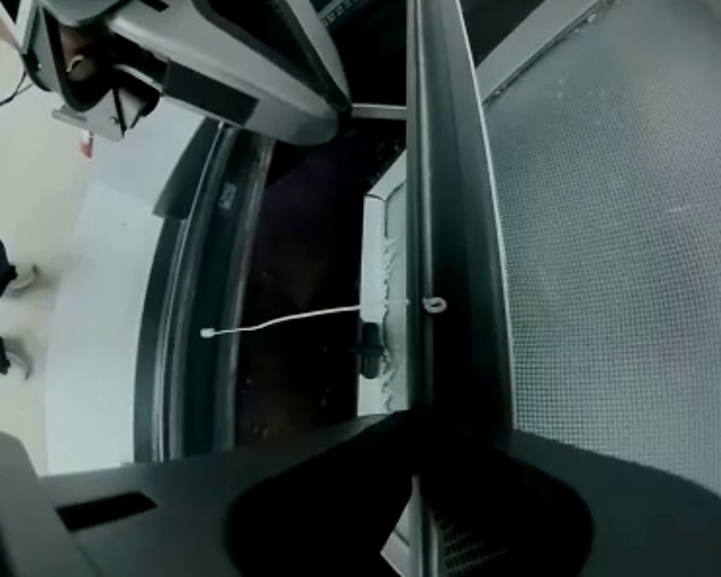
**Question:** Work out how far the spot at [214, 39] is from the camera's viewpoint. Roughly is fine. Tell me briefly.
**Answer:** It's 0.08 m away.

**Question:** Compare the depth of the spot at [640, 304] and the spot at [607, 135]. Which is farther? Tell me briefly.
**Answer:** The spot at [607, 135] is the farther one.

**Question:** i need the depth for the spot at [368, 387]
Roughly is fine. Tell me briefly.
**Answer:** Around 0.62 m.

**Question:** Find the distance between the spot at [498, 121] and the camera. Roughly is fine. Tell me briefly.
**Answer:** The depth is 0.36 m.

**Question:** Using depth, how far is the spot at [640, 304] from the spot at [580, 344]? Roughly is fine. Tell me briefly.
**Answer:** Looks like 0.07 m.

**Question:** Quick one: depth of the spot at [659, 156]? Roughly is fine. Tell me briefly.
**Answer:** It's about 0.16 m away.

